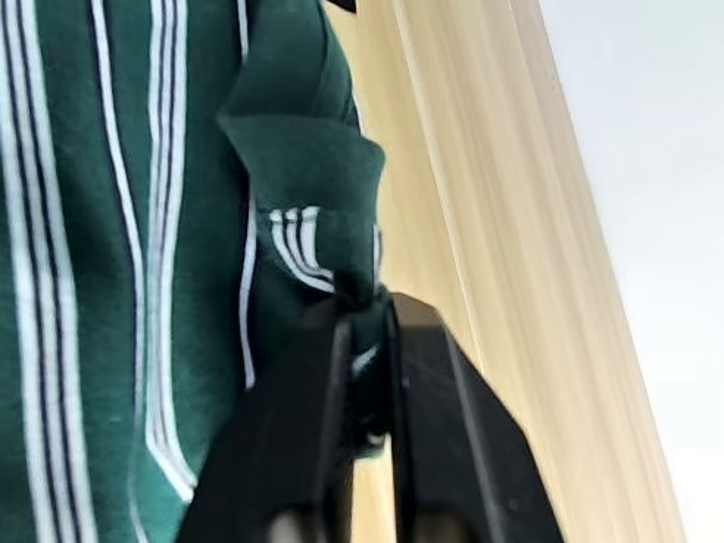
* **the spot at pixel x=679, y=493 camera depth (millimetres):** 556
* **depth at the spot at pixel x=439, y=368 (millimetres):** 69
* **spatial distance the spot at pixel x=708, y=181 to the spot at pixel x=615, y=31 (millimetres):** 218
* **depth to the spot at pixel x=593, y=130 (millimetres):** 597
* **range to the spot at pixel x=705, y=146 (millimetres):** 528
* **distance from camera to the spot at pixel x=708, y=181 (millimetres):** 527
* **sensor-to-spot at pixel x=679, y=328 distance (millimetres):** 549
